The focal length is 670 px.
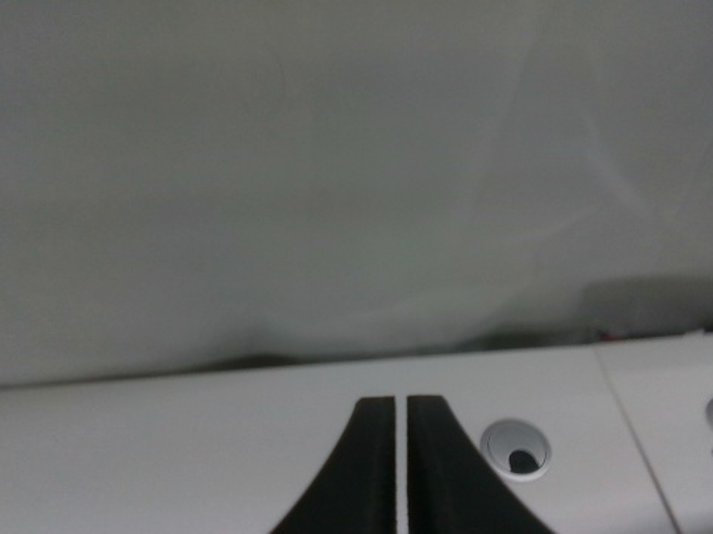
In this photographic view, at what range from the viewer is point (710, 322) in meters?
0.732

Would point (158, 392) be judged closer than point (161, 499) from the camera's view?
No

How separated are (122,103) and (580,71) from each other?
1.034 ft

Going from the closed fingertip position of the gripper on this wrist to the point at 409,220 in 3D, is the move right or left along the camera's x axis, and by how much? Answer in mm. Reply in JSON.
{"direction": "right", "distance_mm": 32}

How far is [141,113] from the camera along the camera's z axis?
0.436 metres

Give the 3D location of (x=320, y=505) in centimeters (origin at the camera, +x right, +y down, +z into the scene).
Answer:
(-0.4, 2.9, 8.1)

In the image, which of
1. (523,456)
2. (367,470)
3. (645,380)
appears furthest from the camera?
(645,380)

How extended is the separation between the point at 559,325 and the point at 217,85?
42.5 cm

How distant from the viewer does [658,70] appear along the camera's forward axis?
1.630 feet

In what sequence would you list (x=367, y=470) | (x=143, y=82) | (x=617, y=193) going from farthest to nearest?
(x=617, y=193) → (x=143, y=82) → (x=367, y=470)

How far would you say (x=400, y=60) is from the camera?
0.445 meters

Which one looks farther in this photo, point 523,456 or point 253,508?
point 523,456

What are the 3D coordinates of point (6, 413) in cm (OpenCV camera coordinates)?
(-28.3, 11.9, 55.8)

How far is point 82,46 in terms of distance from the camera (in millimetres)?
401

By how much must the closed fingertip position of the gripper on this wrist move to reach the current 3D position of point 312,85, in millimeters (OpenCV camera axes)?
(-39, -151, 326)

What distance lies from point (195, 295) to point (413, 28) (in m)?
0.271

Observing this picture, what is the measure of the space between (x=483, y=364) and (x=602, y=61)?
276 mm

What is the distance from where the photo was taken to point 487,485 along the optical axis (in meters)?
0.084

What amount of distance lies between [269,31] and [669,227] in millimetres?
413

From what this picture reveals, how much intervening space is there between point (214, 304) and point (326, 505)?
49.7cm

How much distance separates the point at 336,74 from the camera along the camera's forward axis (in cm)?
44.3

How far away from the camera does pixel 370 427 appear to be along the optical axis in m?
0.100

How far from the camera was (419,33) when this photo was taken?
1.429 feet

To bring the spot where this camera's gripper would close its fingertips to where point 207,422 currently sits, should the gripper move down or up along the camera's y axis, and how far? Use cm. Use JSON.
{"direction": "down", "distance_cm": 9.5}

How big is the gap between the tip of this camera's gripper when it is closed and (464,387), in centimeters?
48.1

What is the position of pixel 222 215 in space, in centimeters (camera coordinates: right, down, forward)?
(-10.0, -3.8, 50.3)
